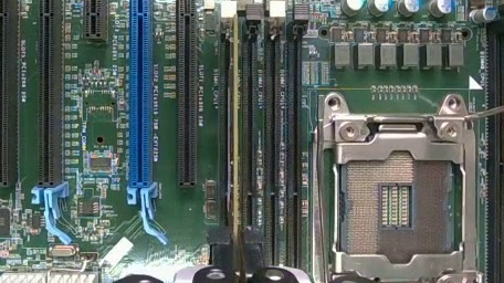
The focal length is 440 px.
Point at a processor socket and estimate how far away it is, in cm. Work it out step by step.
Position in the image: (402, 175)
Opposite edges: (335, 203), (475, 199)
Span in the image = √((475 − 335)² + (203 − 199)²) = 140 px
Physical span ≈ 6.5 cm
Distance = focal length × physical span / span in the image = 440 × 6.5 / 140 = 20.4 cm
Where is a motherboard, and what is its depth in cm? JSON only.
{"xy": [191, 70], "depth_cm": 19.3}
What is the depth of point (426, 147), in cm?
19.6
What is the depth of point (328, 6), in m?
0.20
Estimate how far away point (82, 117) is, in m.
0.20
